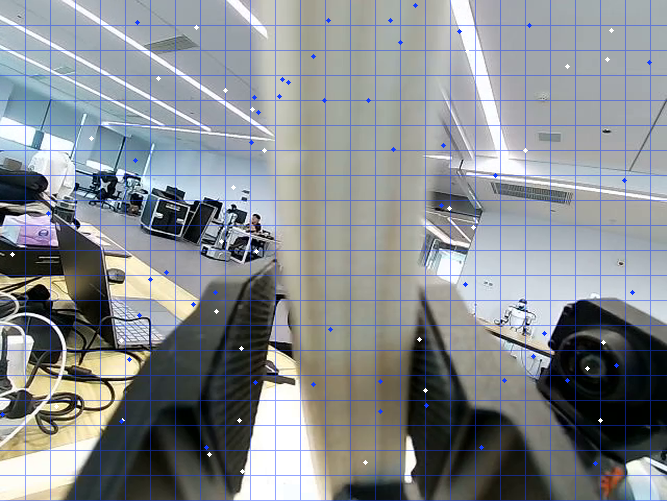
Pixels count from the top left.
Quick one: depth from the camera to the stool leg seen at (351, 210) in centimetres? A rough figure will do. 6 cm
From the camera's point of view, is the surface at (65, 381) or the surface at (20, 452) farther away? the surface at (65, 381)
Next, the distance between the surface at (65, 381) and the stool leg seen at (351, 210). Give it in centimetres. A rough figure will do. 73 cm
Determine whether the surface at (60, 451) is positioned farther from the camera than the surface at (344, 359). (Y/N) Y
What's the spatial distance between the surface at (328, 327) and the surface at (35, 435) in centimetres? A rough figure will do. 59 cm
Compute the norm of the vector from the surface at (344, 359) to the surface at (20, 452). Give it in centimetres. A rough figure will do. 57 cm
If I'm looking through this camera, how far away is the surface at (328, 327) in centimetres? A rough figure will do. 7 cm
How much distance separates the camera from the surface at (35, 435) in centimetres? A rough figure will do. 43 cm
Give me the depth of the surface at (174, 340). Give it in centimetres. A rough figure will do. 6 cm
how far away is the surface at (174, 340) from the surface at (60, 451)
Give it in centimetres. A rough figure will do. 53 cm
